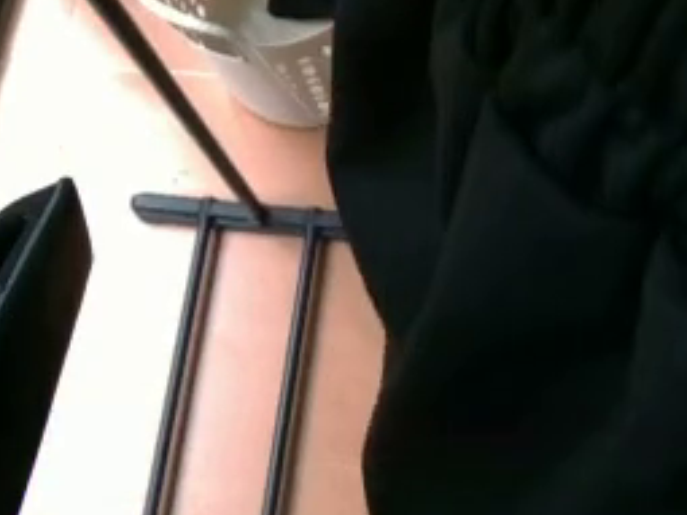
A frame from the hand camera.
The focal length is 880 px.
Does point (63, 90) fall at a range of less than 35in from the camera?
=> Nope.
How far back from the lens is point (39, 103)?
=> Approximately 137.5cm.
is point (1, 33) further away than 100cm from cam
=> Yep.
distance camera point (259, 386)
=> Approximately 119.8cm.
